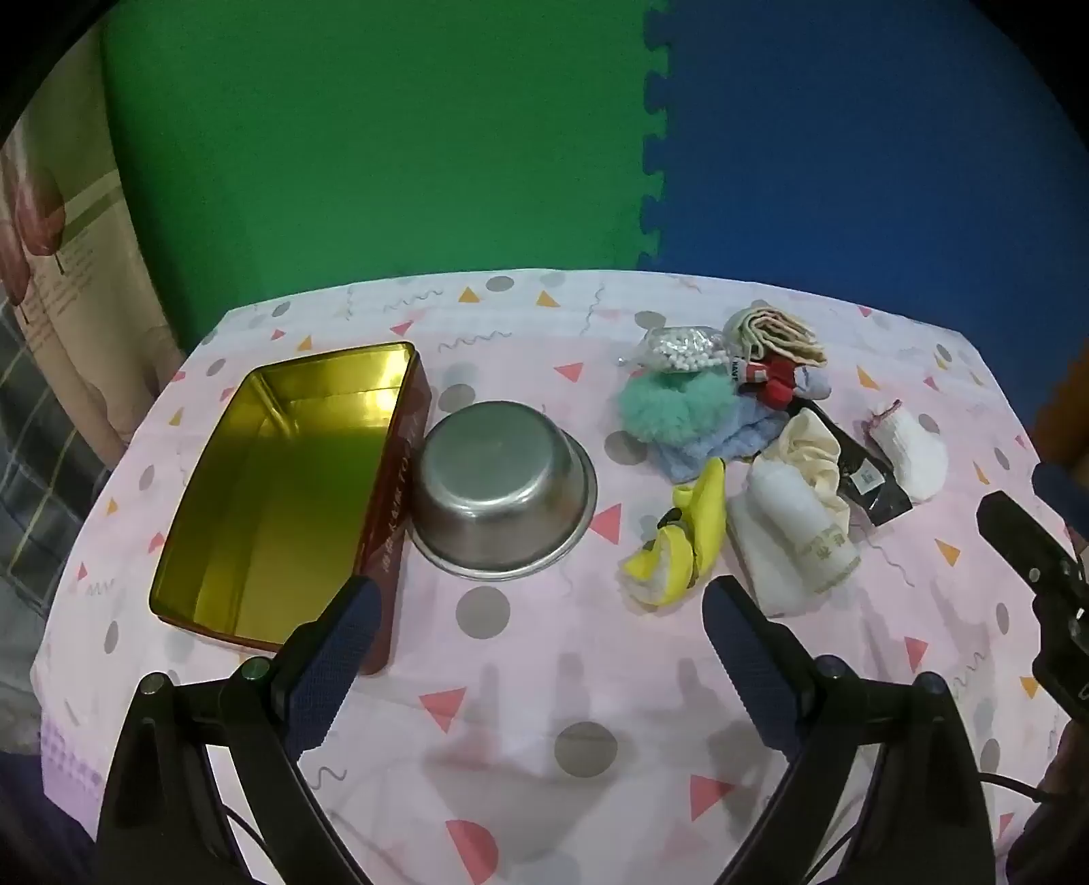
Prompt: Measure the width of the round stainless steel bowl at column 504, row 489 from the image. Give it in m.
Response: About 0.116 meters

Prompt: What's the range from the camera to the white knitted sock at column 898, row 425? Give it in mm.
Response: About 245 millimeters

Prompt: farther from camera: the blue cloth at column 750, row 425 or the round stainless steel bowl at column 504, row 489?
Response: The blue cloth

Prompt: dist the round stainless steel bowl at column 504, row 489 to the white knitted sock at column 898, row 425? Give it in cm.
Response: About 30.9 centimeters

